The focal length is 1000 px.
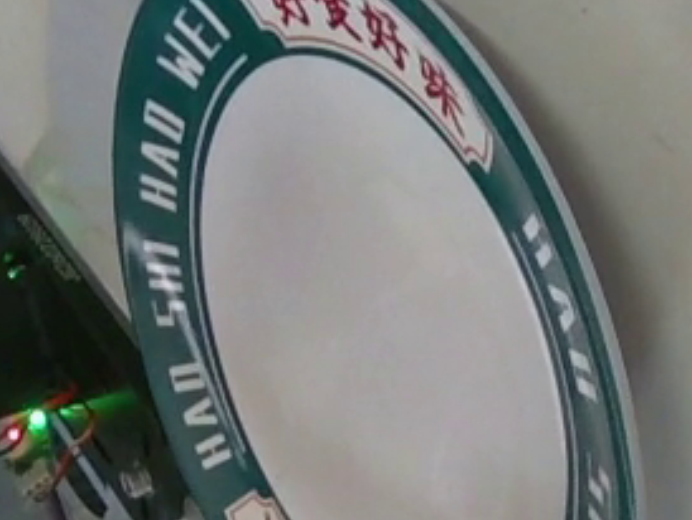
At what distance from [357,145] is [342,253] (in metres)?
0.03

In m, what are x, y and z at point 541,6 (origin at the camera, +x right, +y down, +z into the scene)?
(0.030, -0.038, 0.153)

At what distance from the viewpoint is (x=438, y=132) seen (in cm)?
16.8

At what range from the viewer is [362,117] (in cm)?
18.8

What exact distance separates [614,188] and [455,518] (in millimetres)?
81

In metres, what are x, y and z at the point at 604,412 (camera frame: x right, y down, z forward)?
(0.038, 0.022, 0.140)

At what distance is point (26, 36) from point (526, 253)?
24.4 centimetres

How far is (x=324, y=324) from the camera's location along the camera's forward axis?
0.22 m

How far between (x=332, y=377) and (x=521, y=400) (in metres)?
0.06

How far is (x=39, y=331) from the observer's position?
37.6 cm

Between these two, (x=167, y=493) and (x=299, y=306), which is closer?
(x=299, y=306)

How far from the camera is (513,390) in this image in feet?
0.56

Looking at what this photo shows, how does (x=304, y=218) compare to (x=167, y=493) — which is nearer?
(x=304, y=218)

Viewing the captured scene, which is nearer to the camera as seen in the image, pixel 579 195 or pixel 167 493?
pixel 579 195

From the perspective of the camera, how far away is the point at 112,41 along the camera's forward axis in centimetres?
29.0

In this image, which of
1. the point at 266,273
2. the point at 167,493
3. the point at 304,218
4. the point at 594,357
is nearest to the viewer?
the point at 594,357

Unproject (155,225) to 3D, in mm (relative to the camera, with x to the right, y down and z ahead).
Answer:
(-48, -8, 266)

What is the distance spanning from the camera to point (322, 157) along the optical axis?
0.672 feet

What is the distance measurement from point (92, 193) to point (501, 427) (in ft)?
0.66

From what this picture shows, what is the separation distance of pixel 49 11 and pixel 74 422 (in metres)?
0.16

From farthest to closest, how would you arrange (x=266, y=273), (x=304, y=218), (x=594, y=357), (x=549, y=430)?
(x=266, y=273) > (x=304, y=218) > (x=549, y=430) > (x=594, y=357)

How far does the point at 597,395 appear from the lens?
0.462 feet

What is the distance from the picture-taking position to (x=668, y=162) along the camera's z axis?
13.9cm
